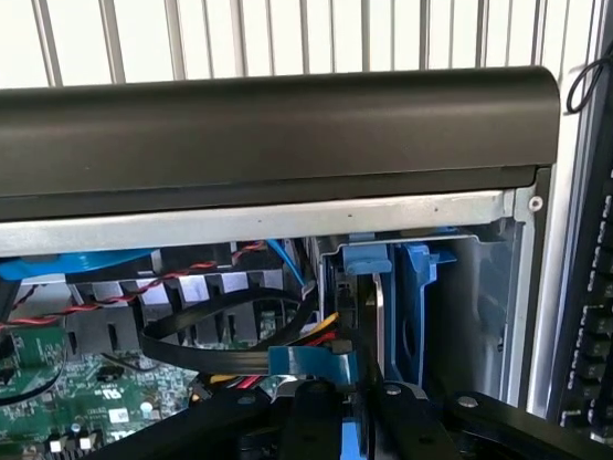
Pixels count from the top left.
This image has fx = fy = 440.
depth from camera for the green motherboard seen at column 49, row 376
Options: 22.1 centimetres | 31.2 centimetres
31.2 centimetres
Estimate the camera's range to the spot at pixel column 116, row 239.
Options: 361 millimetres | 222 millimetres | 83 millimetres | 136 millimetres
136 millimetres
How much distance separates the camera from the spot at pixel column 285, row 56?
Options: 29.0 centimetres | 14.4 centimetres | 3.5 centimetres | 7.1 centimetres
29.0 centimetres
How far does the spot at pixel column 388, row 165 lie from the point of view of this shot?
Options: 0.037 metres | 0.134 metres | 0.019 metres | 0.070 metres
0.134 metres
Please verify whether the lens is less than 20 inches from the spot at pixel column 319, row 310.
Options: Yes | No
Yes
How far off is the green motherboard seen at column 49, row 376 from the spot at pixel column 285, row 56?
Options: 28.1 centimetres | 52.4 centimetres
28.1 centimetres
